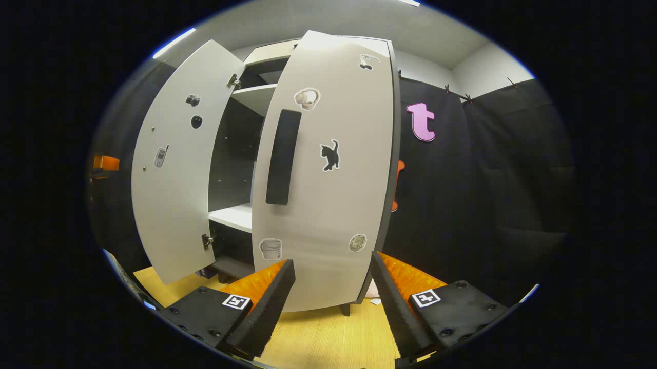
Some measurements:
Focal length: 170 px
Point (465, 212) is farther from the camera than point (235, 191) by 259 millimeters.
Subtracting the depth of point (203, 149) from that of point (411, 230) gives 536 millimeters.
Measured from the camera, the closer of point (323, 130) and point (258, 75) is point (323, 130).
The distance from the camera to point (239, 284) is 87 millimeters.
